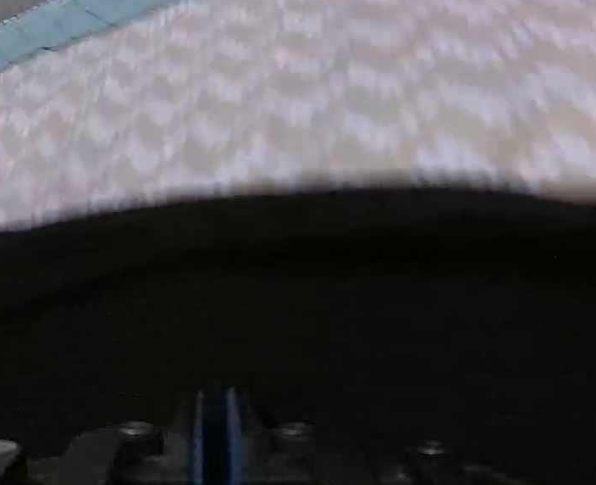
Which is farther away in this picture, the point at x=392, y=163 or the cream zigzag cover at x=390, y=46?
the cream zigzag cover at x=390, y=46
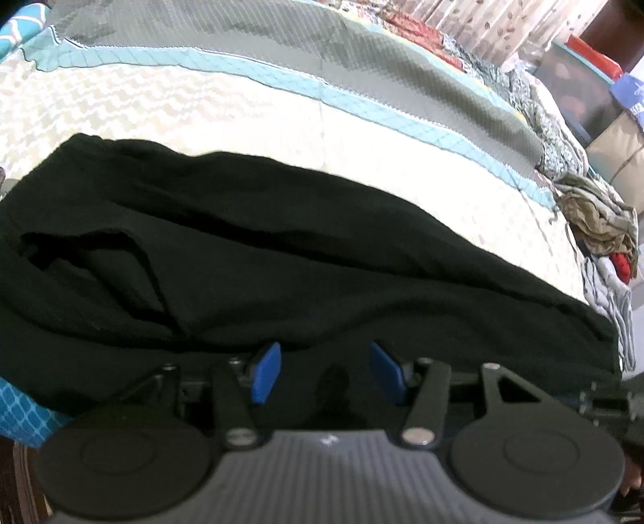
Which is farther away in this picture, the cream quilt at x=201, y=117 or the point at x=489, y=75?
the point at x=489, y=75
